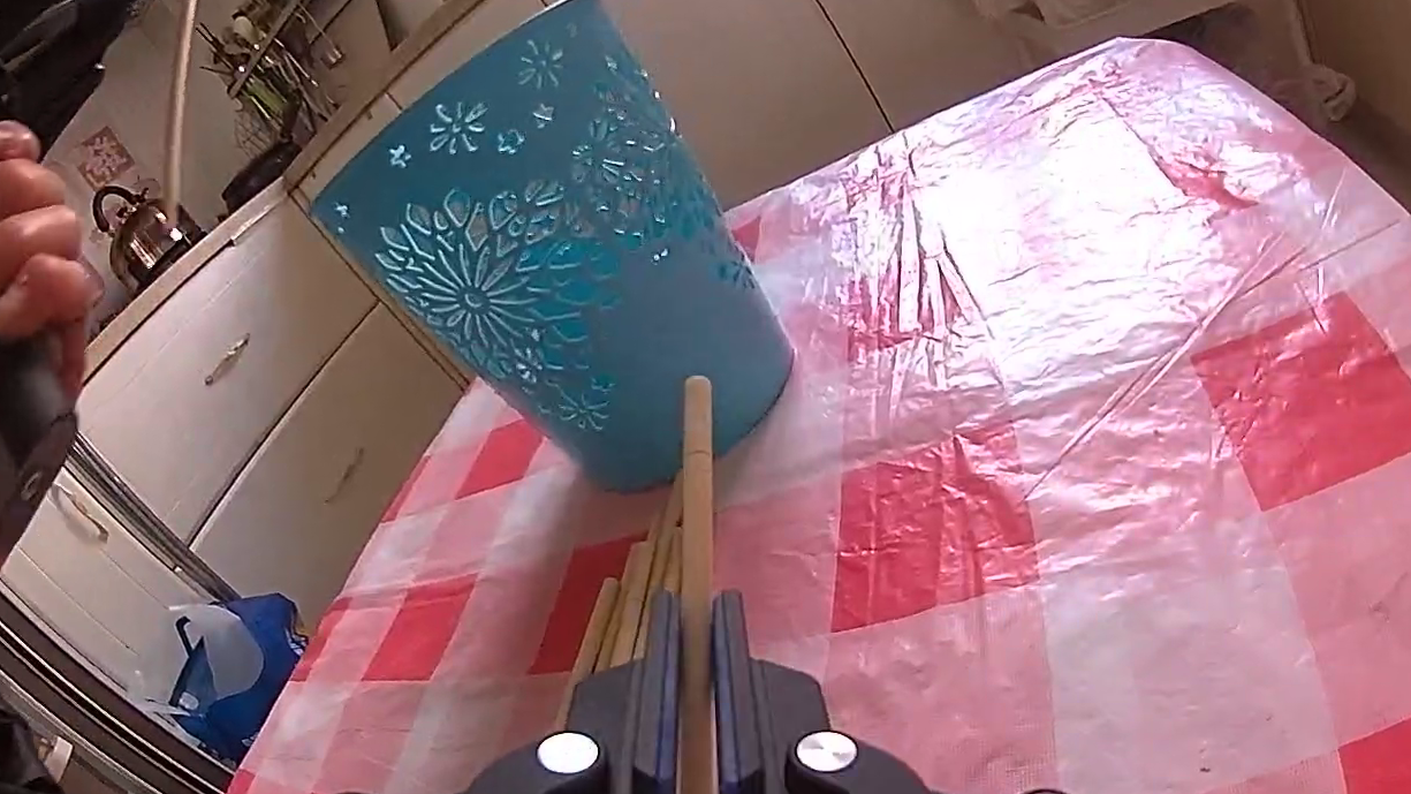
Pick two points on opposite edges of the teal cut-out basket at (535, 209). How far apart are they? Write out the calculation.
Real span ~ 10.6 cm
Opposite edges: (450, 348), (706, 183)
Span in pixels = sqrt((706 - 450)**2 + (348 - 183)**2) = 305 px
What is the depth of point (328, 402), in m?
1.321
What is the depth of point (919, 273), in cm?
26.8
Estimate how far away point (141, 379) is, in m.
0.976
